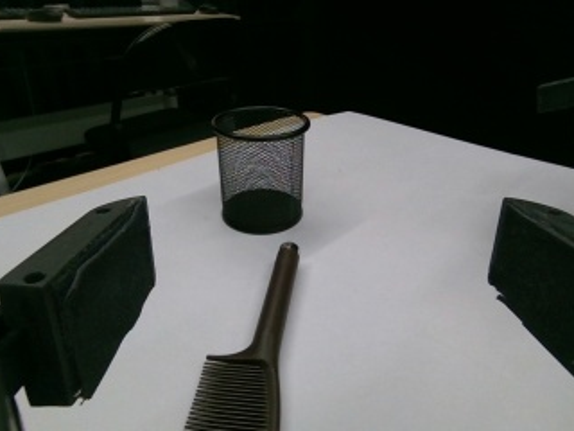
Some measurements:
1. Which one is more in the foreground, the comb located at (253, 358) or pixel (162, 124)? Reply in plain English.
The comb located at (253, 358), it seems.
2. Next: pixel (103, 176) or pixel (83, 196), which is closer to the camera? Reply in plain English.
Looks like pixel (83, 196).
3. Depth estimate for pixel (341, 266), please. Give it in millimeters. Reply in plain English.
That's 333 millimeters.
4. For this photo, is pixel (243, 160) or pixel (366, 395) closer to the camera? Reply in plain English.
It looks like pixel (366, 395) is nearer.
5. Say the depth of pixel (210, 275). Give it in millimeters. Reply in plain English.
Close to 323 millimeters.
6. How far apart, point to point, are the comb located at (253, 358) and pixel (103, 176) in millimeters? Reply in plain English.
About 388 millimeters.
